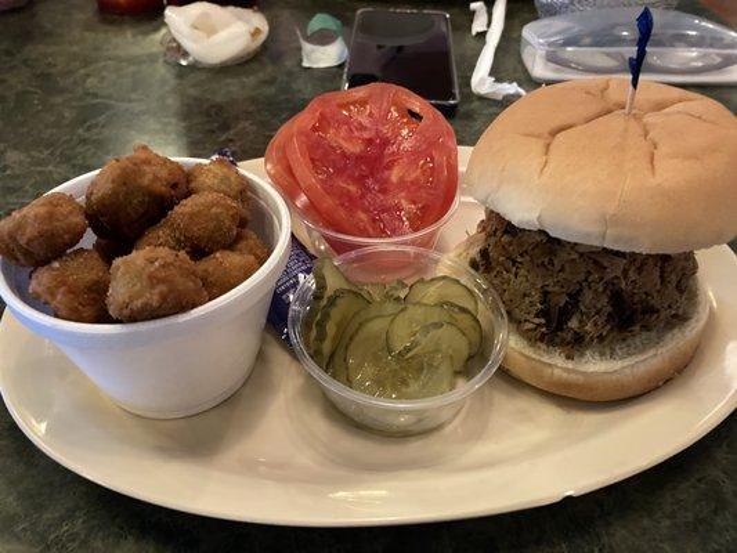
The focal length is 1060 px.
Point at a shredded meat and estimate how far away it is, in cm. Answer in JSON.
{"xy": [581, 286], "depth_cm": 44.9}
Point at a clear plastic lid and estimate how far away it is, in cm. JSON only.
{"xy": [618, 42], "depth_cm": 70.6}
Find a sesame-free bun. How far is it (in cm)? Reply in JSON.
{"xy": [609, 361], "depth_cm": 44.6}
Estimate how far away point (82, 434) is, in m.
0.42
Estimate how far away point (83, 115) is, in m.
0.69
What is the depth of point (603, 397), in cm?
44.4
